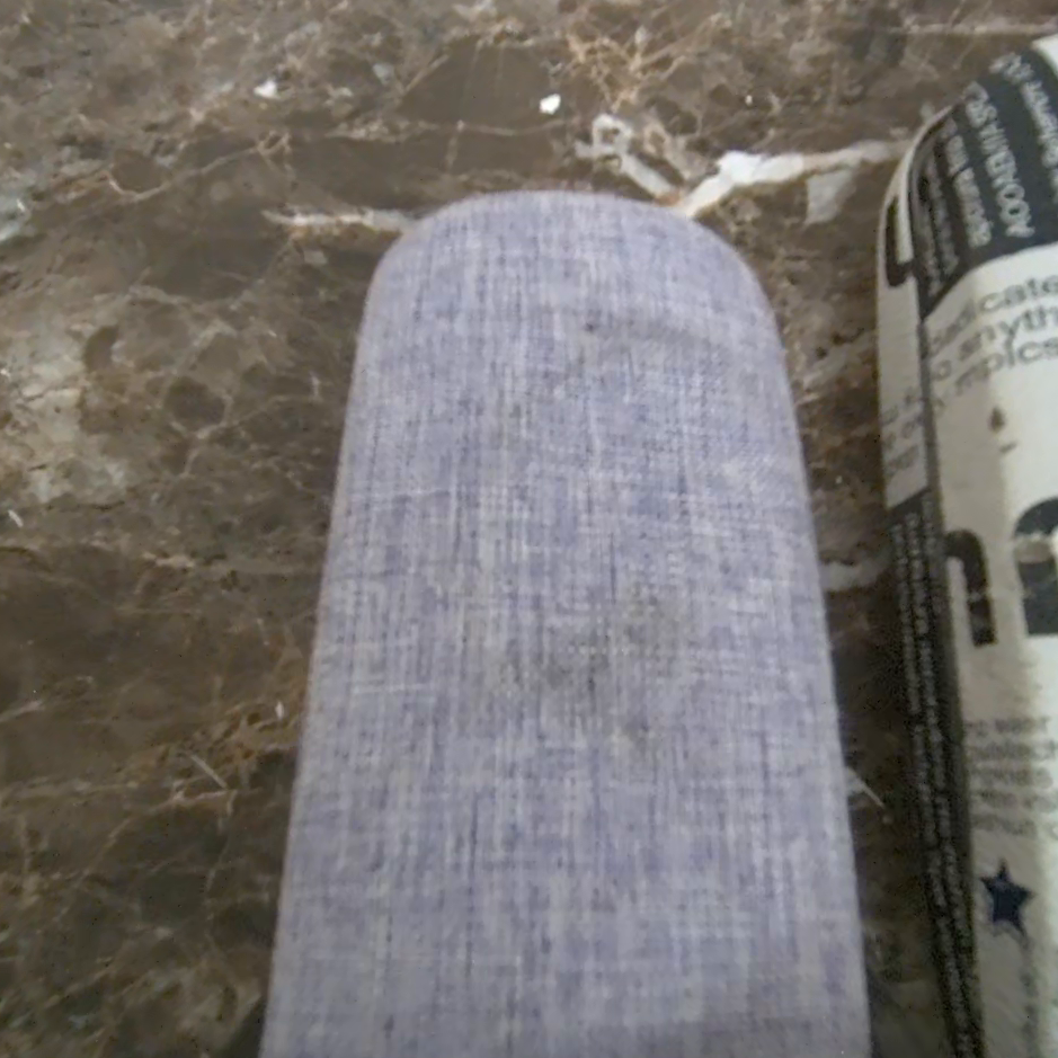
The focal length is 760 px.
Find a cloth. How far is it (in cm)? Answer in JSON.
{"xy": [567, 1043], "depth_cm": 6.6}
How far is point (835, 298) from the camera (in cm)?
13.7
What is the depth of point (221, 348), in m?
0.13
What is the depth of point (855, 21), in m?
0.15
